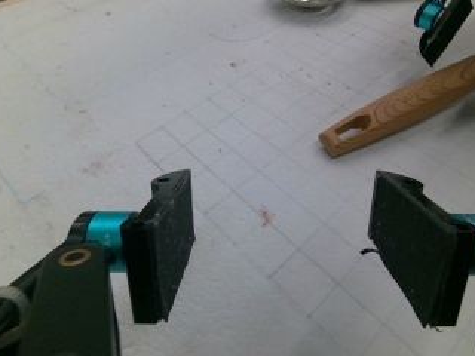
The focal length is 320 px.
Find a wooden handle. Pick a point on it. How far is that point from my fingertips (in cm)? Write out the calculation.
Where the fingertips would meet: pixel (280, 195), depth ≈ 11.2 cm
Wooden handle: pixel (413, 103), depth ≈ 18.9 cm
Ahead = object depth - fingertip depth = 18.9 - 11.2 = 7.7 cm
Right of the fingertips ≈ 8.6 cm
Down from the fingertips ≈ -5.0 cm
Straight-line distance = sqrt(ahead^2 + right^2 + down^2) = sqrt(7.7^2 + 8.6^2 + (-5.0)^2) = 12.6 cm
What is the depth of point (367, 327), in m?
0.133
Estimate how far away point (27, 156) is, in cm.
19.8
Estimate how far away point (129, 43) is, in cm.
27.3
